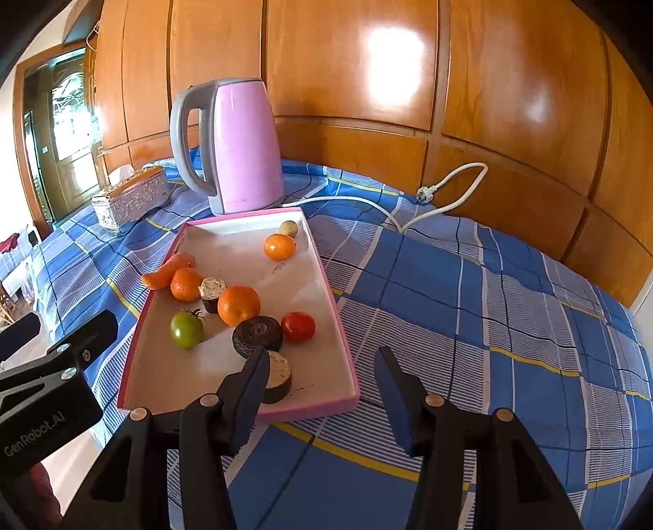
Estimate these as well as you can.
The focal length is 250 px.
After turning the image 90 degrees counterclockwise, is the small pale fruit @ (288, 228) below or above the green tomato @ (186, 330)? above
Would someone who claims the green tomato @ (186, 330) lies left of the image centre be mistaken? no
